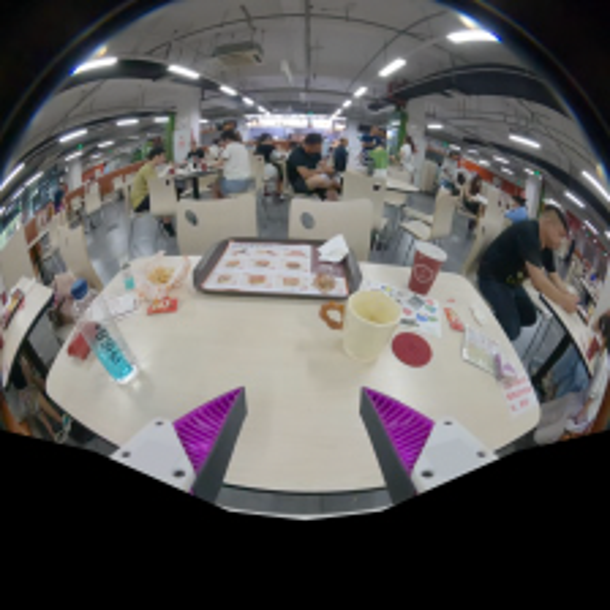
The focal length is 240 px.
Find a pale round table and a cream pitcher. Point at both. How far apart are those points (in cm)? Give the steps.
Pale round table: at (273, 368), depth ≈ 39.4 cm
Cream pitcher: at (368, 322), depth ≈ 34.7 cm
Difference in the image plane ≈ 17.1 cm
Depth difference = 39.4 - 34.7 = 4.7 cm
Total distance = sqrt(difference in the image plane^2 + depth difference^2) = sqrt(17.1^2 + 4.7^2) = 17.7 cm
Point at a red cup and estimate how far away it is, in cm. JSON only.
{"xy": [428, 268], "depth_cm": 53.6}
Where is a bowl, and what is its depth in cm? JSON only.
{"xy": [159, 279], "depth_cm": 51.4}
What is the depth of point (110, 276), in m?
1.873
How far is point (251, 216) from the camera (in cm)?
86.6
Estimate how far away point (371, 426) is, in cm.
11.3
